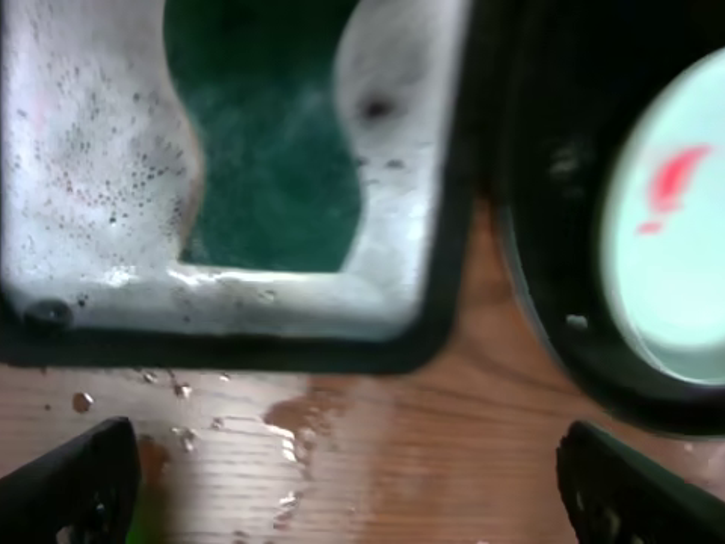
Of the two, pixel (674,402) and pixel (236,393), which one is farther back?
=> pixel (674,402)
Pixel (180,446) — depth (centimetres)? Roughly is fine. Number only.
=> 23
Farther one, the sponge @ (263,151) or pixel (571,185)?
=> pixel (571,185)
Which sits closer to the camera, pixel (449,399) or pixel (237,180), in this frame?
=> pixel (237,180)
